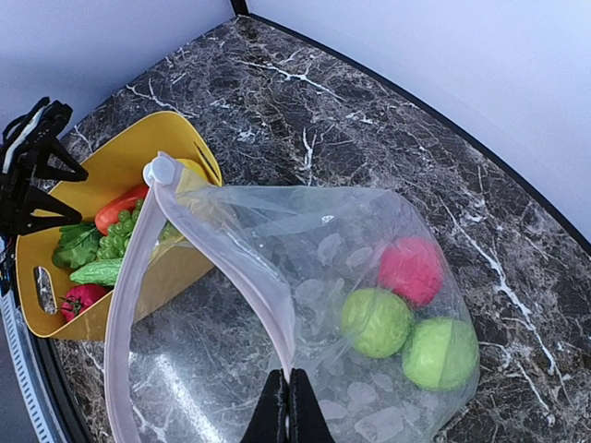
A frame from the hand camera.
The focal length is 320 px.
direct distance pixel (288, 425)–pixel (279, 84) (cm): 55.6
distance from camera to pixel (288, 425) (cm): 7.2
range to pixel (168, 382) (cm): 34.2
